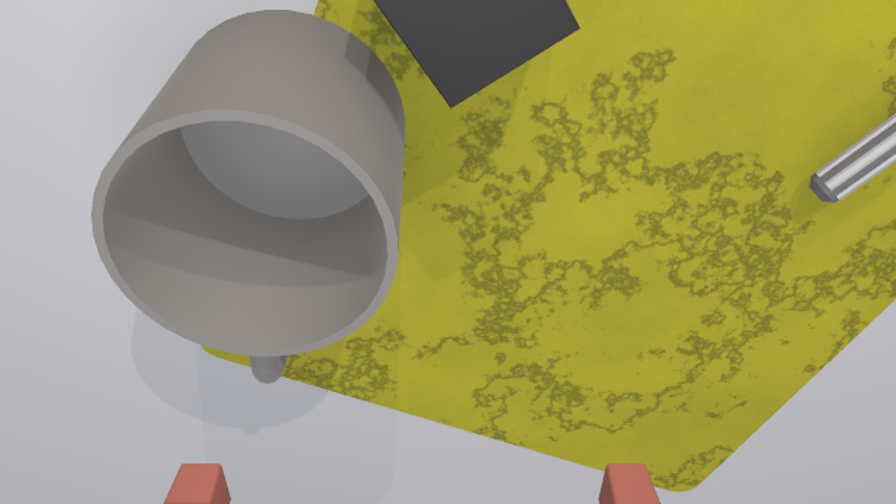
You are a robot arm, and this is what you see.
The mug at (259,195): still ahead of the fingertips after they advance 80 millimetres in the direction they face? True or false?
True

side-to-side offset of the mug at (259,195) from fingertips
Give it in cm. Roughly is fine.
Left by 7 centimetres

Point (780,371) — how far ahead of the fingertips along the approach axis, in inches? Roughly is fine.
6 inches

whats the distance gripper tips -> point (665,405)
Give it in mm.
250 millimetres

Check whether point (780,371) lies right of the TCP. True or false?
True

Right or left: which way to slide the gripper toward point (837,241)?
Right

